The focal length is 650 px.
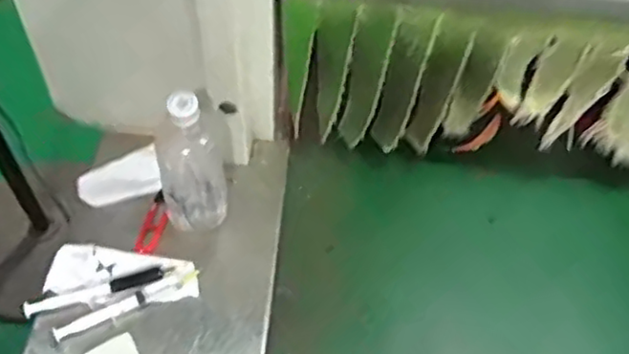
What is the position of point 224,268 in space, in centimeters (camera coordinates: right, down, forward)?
(-9.9, 10.0, 72.5)

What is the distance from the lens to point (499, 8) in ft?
2.087

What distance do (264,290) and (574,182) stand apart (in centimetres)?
42.2

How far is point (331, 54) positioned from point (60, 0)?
28.9 centimetres

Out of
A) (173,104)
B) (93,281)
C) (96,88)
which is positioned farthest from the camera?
(96,88)

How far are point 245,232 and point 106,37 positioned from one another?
263 millimetres

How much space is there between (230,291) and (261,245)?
0.226 feet

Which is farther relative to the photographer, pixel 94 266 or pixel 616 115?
pixel 616 115

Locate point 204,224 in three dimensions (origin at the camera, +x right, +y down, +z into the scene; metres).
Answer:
(-0.124, 0.053, 0.738)

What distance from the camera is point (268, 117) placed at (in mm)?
799

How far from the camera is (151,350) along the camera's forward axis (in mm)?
660

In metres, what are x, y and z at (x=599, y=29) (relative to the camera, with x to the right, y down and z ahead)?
(0.295, -0.153, 0.663)

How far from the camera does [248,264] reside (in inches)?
29.15

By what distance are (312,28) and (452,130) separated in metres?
0.223

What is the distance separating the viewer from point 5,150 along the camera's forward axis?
48.48 inches

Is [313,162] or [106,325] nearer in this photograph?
[106,325]

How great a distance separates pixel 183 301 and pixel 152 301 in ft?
0.101

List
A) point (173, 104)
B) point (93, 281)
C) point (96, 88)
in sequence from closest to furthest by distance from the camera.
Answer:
point (173, 104) < point (93, 281) < point (96, 88)

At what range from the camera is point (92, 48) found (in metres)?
0.718

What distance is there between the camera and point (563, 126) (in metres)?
0.757

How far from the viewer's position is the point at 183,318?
2.237 feet

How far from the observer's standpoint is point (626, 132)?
0.780 metres
